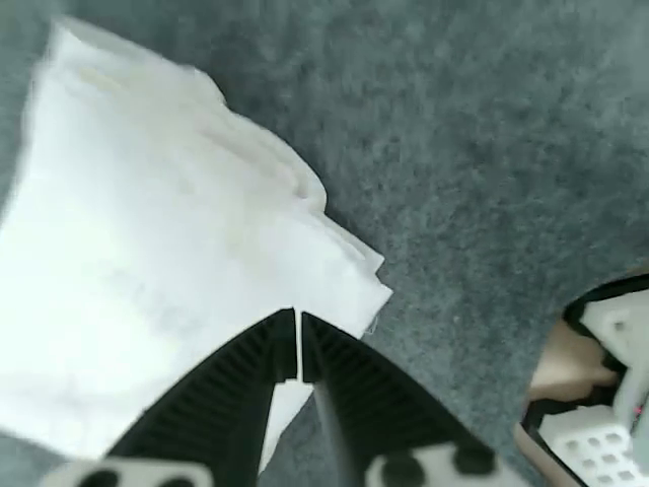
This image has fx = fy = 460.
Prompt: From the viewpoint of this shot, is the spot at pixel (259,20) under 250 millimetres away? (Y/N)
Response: Y.

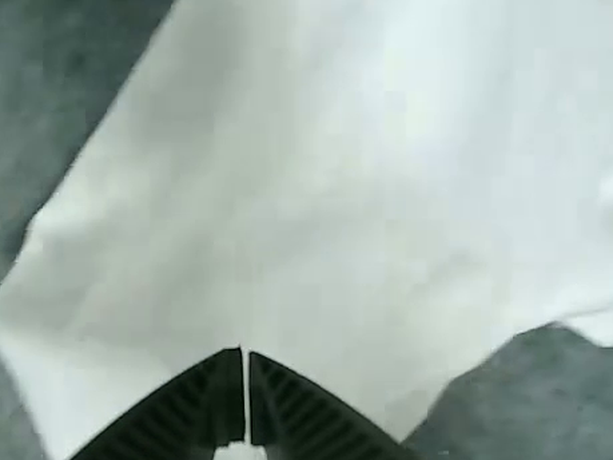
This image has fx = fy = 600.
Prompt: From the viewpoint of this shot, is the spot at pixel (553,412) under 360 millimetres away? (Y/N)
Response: Y.

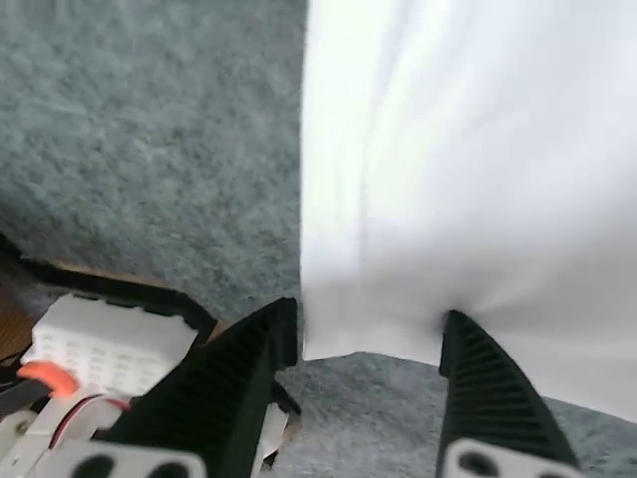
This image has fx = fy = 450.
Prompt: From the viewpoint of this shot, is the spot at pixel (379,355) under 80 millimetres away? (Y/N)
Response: N.

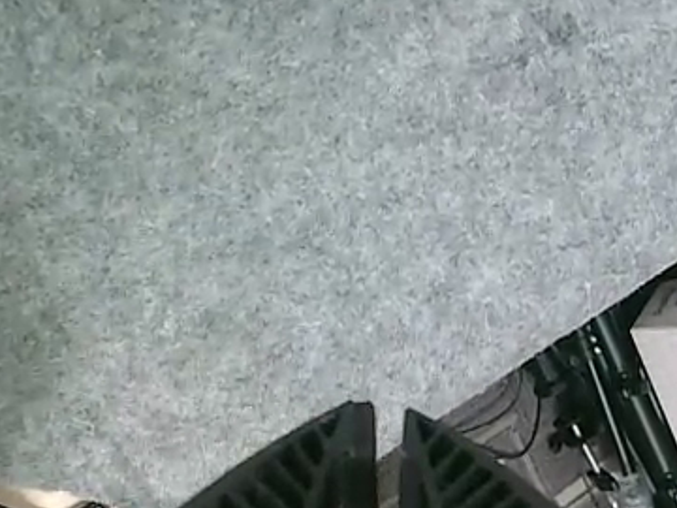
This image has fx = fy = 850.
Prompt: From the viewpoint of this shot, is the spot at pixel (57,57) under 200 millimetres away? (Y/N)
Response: N.

